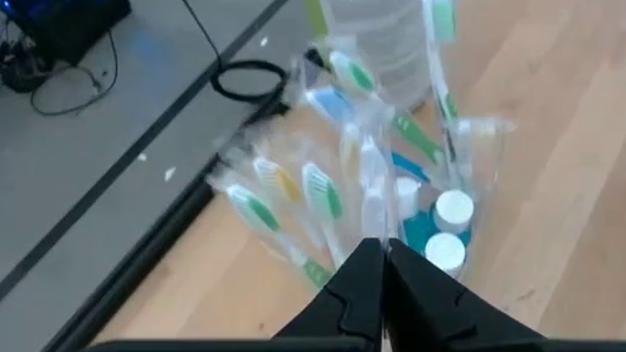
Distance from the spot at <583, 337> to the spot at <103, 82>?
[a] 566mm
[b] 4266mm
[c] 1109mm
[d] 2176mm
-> [d]
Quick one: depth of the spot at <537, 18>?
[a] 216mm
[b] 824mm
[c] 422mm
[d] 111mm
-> [c]
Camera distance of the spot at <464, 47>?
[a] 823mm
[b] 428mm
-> [b]
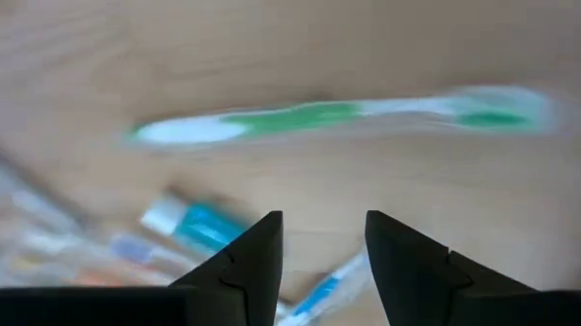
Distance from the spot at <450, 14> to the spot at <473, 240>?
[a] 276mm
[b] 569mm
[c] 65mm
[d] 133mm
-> [d]
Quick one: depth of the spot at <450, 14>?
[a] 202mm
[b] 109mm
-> [b]
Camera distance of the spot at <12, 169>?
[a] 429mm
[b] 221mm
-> [b]
